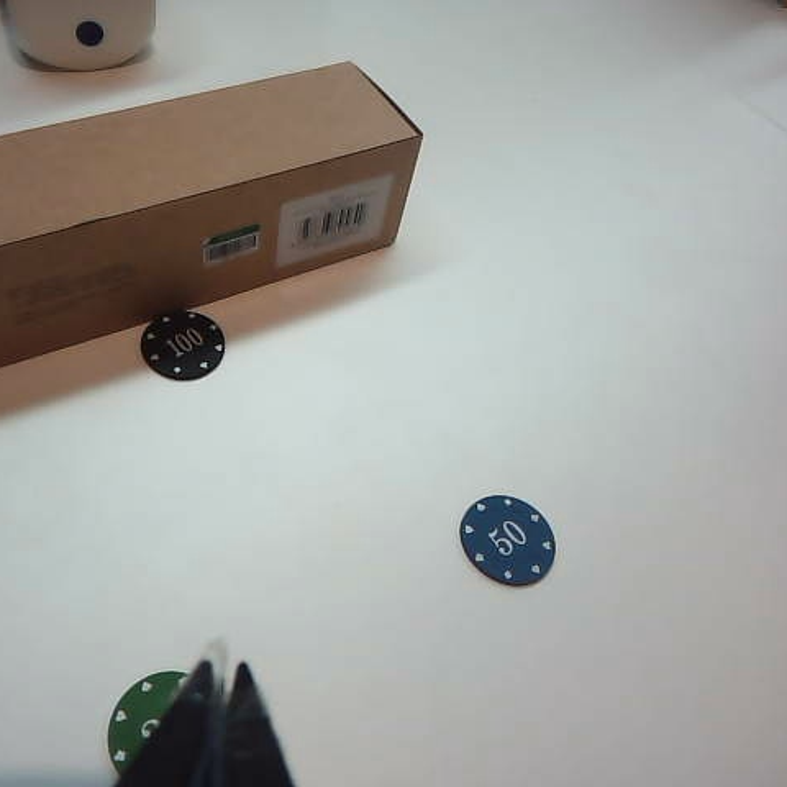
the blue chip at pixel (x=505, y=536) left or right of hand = right
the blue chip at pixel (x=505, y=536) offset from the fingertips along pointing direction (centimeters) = 17.5
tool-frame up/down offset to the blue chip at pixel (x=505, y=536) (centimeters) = 11.9 down
